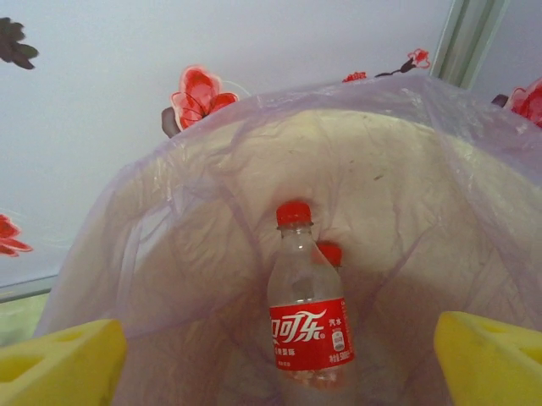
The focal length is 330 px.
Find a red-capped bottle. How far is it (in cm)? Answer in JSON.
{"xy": [313, 344], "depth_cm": 21.8}
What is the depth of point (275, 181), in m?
0.267
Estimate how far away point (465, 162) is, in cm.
19.5
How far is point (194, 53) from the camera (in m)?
0.313
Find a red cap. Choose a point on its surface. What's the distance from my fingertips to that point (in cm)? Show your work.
Where the fingertips would meet: pixel (279, 332), depth ≈ 9.3 cm
Red cap: pixel (292, 211), depth ≈ 26.8 cm
Ahead = object depth - fingertip depth = 26.8 - 9.3 = 17.5 cm
Right of the fingertips ≈ 1.4 cm
Down from the fingertips ≈ -3.0 cm
Total distance = √(ahead² + right² + down²) = √(17.5² + 1.4² + (-3.0)²) = 17.8 cm
